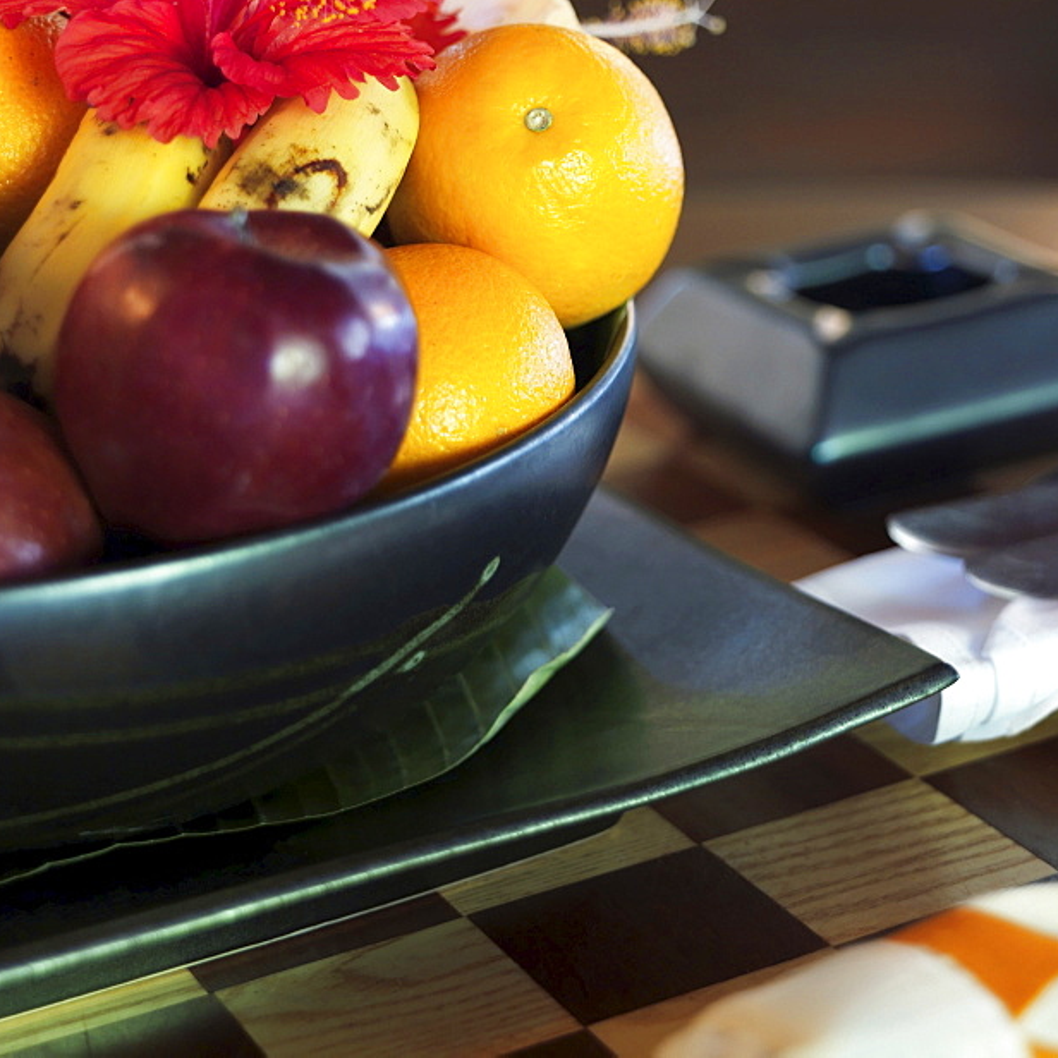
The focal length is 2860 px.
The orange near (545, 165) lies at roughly 62.8 cm from the camera.
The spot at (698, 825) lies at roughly 64.3 cm from the camera.
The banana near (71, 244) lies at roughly 59.3 cm from the camera.
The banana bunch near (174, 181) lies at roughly 60.5 cm from the camera.
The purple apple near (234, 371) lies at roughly 52.8 cm from the camera.
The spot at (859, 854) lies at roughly 62.8 cm from the camera.
